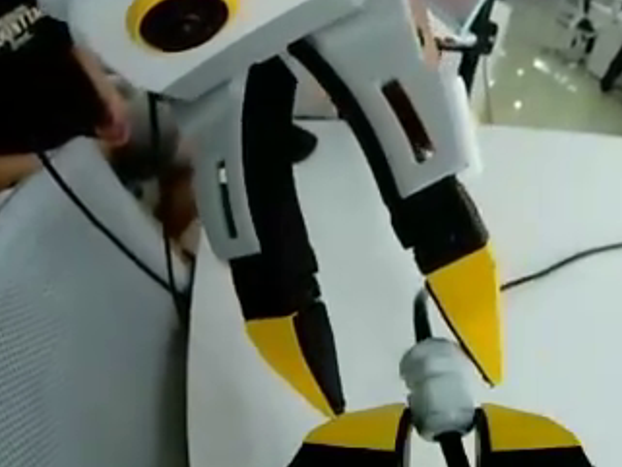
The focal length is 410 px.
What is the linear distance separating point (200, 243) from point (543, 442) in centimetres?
37.5

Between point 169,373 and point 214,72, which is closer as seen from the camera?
point 214,72

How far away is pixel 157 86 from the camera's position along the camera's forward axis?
0.375ft

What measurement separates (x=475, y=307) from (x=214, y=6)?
0.111 metres

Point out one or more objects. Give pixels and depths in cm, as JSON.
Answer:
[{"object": "gland", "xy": [438, 384], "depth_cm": 10.9}]

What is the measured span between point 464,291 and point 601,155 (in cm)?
66.9

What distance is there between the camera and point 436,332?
1.105ft

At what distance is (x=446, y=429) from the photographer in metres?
0.102

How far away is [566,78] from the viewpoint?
3.083 meters

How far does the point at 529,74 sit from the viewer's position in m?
3.011

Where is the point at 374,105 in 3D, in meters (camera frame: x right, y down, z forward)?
(0.018, -0.037, 0.116)

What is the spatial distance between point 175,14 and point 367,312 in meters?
0.305

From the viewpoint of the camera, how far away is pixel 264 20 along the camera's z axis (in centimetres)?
9.7

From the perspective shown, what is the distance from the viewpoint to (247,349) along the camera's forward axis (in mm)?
324

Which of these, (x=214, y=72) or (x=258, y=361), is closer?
(x=214, y=72)

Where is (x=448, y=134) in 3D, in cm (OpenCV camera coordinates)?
(3.8, -2.8, 10.8)

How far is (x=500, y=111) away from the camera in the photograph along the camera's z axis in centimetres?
239.4

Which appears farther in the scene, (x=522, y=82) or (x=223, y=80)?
(x=522, y=82)
